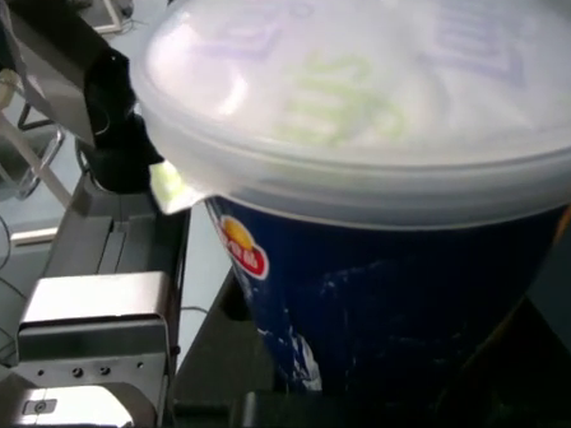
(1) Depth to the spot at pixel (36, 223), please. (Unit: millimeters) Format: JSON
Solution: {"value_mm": 1674}
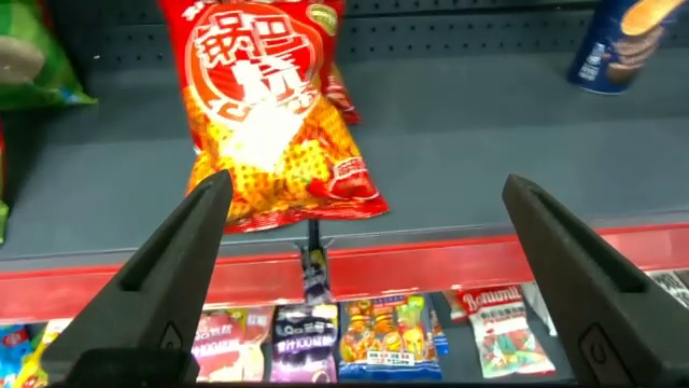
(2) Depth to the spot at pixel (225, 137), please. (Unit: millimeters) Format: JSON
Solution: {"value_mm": 215}
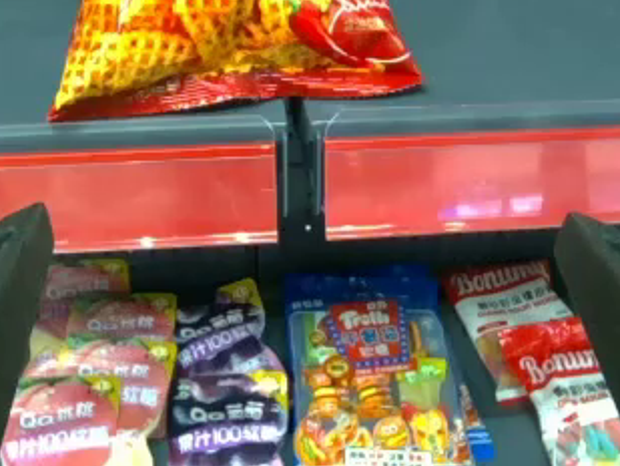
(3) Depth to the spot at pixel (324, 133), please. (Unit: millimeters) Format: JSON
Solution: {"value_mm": 257}
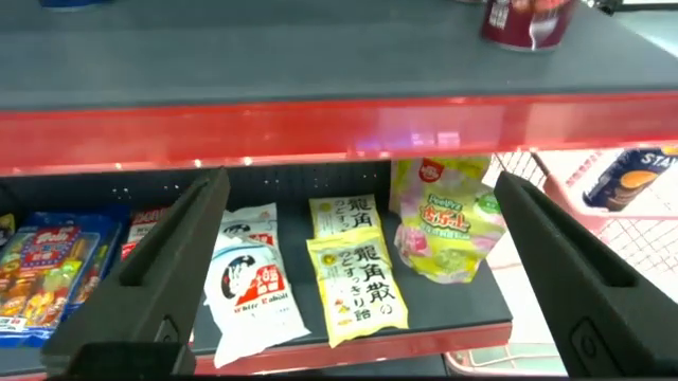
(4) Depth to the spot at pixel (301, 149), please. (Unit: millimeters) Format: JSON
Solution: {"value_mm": 224}
